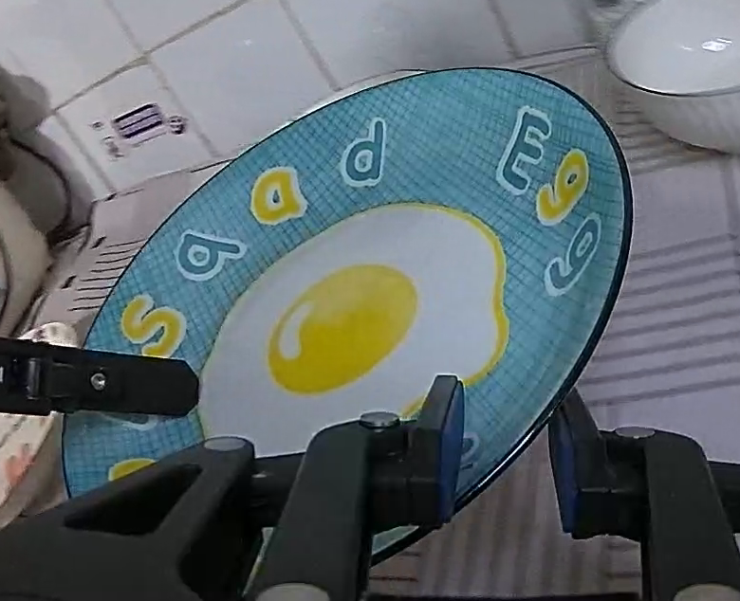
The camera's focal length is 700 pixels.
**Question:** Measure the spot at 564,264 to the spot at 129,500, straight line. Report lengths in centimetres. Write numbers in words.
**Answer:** Twelve centimetres.

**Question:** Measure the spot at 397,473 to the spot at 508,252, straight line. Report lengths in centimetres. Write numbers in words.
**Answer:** Eleven centimetres.

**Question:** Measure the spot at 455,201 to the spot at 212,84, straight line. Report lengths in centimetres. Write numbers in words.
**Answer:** Forty-three centimetres.

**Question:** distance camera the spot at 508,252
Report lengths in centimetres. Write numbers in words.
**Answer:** Nineteen centimetres.

